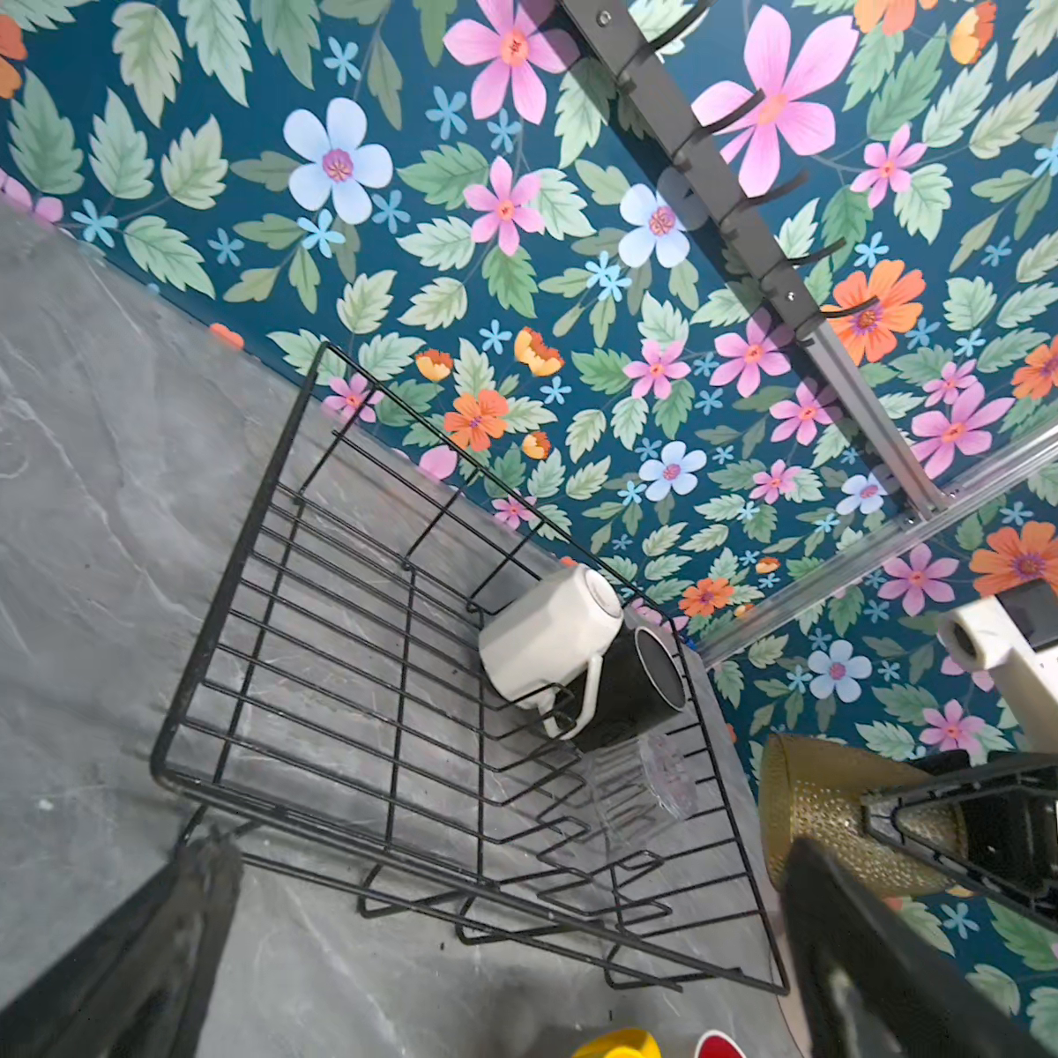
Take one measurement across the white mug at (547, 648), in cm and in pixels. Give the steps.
Physical size ≈ 11.7 cm
Edges: (524, 704), (582, 566)
Size in the image = √((582 - 524)² + (704 - 566)²) = 150 px
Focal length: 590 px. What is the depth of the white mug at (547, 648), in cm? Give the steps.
Depth = focal length × physical size / size in the image = 590 × 11.7 / 150 = 46.0 cm
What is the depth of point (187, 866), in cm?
8.4
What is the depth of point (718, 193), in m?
0.52
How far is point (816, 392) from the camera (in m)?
0.72
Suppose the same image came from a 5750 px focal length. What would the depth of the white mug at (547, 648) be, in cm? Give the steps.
Depth = focal length × physical size / size in the image = 5750 × 11.7 / 150 = 448.5 cm
